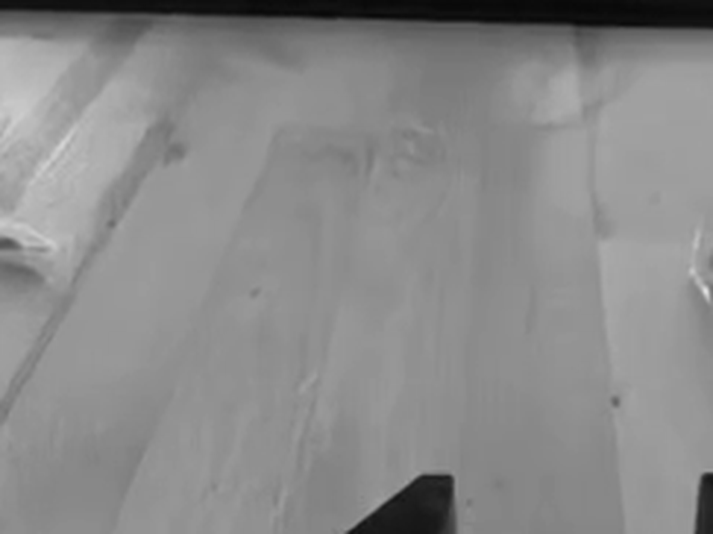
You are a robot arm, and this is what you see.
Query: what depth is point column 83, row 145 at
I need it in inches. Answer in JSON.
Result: {"result_in": 17.5}
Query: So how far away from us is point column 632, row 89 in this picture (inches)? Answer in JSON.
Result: {"result_in": 18.2}
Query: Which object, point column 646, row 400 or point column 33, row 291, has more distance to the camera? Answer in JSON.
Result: {"result": "point column 33, row 291"}
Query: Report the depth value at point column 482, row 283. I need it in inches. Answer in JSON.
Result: {"result_in": 13.6}
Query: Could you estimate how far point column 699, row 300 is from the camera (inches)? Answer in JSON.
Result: {"result_in": 12.9}
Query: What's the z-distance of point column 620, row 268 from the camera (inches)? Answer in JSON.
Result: {"result_in": 13.6}
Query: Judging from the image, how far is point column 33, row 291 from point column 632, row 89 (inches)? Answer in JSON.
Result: {"result_in": 11.4}
